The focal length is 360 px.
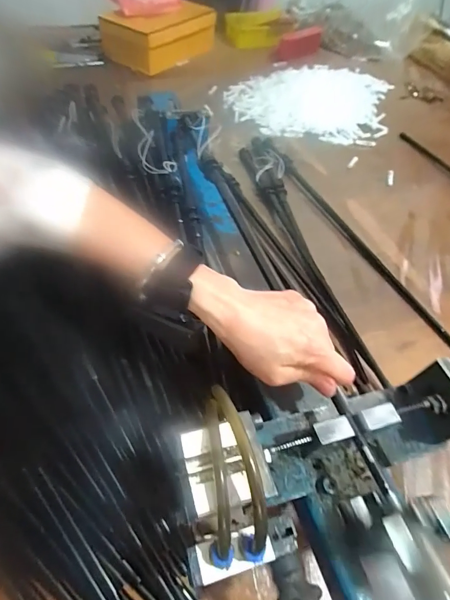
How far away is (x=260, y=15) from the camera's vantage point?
0.956 m

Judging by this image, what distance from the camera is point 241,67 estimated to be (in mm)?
1053

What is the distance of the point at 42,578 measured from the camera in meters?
0.301

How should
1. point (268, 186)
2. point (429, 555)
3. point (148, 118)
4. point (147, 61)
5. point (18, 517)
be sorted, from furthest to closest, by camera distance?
point (147, 61), point (268, 186), point (148, 118), point (18, 517), point (429, 555)

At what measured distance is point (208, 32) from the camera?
91.1cm

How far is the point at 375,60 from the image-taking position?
3.464 ft

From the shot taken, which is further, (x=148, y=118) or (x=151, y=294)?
(x=148, y=118)

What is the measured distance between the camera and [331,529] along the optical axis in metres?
0.296

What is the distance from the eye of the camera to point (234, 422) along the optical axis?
235 mm

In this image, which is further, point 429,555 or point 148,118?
point 148,118

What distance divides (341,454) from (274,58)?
3.717ft

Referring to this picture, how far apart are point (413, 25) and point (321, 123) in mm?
390

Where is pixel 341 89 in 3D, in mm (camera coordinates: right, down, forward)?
(279, -517, 876)

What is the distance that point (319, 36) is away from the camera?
1.011 m

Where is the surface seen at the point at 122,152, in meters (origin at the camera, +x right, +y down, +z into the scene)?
(-0.154, -0.220, 0.509)

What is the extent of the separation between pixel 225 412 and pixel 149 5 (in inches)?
40.25

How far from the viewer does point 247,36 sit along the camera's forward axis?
0.985 m

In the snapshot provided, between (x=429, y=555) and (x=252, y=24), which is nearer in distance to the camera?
(x=429, y=555)

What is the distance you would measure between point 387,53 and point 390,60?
0.035 metres

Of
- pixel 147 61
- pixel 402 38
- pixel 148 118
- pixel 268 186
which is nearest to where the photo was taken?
pixel 148 118

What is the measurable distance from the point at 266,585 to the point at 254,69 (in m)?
1.201

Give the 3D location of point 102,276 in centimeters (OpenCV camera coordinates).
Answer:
(-12.1, -2.4, 33.6)

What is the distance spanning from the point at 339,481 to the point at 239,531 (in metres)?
0.108
